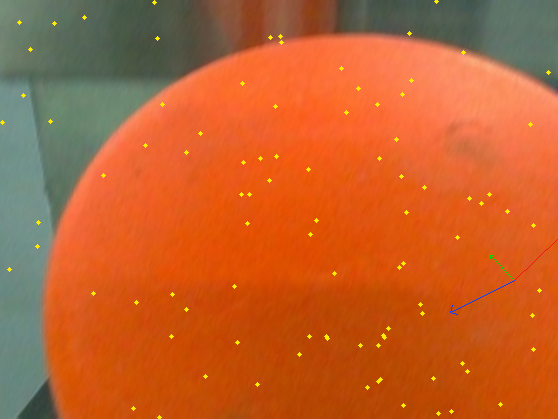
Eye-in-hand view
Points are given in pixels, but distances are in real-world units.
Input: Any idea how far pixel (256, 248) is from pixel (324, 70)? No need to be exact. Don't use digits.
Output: One inch.
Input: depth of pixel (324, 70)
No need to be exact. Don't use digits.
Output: Three inches.
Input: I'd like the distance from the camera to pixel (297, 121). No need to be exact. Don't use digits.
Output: Three inches.
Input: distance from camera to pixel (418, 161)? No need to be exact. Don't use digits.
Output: Three inches.
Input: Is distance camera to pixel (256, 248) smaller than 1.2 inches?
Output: No.
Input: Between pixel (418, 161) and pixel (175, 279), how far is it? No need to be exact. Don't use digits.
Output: One inch.
